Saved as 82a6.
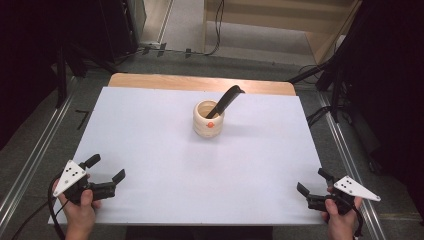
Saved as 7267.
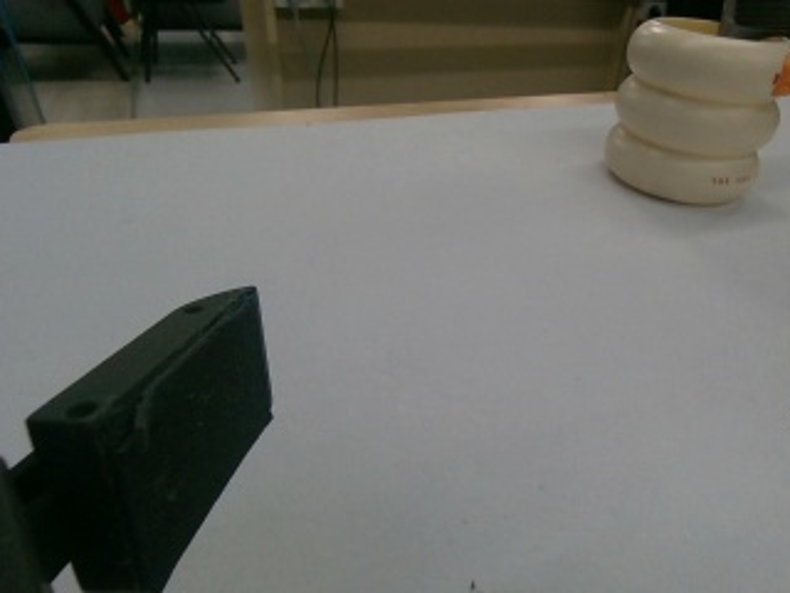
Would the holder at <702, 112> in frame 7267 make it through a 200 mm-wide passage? Yes
